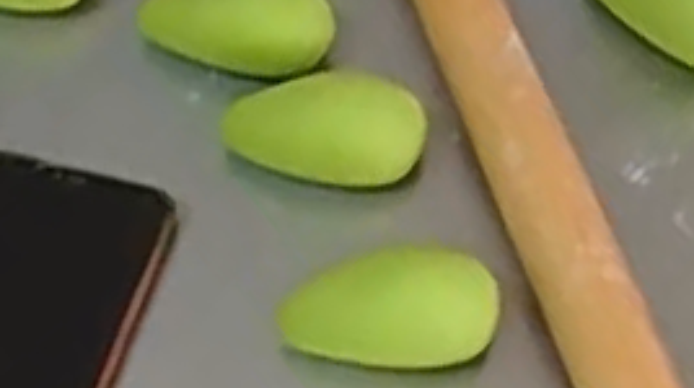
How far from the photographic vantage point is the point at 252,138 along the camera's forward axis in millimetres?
531

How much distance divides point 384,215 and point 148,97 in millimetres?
102

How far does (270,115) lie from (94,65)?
8.9 centimetres

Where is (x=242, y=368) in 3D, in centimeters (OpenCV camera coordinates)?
(-3.5, 5.9, 49.7)

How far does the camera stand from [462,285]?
48.9 cm

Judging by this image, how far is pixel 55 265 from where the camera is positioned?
0.51m

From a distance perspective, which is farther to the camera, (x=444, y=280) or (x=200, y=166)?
(x=200, y=166)

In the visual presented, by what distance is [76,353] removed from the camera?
19.29 inches

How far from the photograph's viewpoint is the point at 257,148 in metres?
0.53

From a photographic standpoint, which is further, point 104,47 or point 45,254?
point 104,47

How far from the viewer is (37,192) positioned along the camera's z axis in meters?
0.52

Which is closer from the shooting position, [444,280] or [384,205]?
[444,280]

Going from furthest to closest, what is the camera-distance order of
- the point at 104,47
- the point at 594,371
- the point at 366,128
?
the point at 104,47 → the point at 366,128 → the point at 594,371

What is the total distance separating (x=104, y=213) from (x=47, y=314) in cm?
4.5

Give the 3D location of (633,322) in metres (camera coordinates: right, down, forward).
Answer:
(0.091, 0.041, 0.475)

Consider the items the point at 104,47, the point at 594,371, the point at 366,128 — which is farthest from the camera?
the point at 104,47

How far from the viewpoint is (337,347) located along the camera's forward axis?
491mm

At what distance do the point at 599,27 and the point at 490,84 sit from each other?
0.251ft

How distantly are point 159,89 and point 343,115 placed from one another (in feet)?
0.28

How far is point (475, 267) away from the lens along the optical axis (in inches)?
19.45

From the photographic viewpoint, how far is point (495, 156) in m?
0.52

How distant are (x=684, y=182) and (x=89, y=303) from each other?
218mm

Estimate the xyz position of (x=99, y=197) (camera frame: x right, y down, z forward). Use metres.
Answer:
(-0.088, 0.001, 0.525)
